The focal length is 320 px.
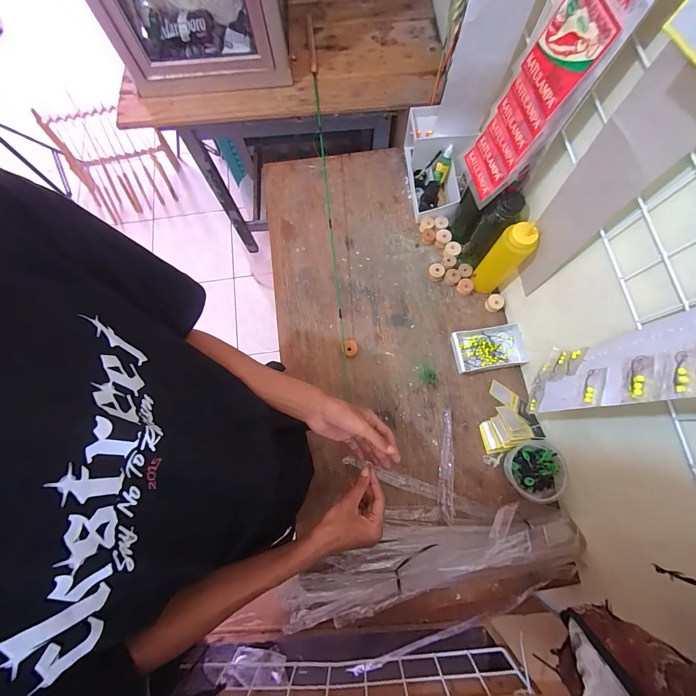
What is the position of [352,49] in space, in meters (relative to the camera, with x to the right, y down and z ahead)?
(0.011, -0.718, 0.758)

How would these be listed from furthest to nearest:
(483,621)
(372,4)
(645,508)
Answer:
(372,4), (483,621), (645,508)

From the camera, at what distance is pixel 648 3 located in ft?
1.006

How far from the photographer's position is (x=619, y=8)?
32.8cm

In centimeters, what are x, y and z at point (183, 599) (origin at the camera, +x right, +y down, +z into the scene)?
(-18.2, 27.8, 34.9)

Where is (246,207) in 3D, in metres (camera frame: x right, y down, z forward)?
(-0.493, -0.682, 1.531)

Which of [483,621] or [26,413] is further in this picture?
[483,621]

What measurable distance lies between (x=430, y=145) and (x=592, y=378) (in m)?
0.592

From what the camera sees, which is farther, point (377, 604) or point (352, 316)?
point (352, 316)

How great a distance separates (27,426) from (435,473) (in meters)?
0.579

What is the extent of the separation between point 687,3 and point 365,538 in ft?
1.955

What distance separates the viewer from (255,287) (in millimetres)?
1504

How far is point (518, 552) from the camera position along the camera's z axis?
1.669 ft

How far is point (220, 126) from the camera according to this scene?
76.1 centimetres

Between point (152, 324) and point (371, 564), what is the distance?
0.511m

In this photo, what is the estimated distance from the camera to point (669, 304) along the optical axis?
1.135 ft

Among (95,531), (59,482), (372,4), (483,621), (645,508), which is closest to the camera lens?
(59,482)

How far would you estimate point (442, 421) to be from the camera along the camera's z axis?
627 mm

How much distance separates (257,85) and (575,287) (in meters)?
0.791

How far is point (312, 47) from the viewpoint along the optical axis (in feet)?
2.431

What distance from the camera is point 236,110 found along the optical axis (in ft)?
2.402

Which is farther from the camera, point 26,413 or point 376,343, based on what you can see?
point 376,343

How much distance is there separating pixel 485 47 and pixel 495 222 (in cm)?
28.9
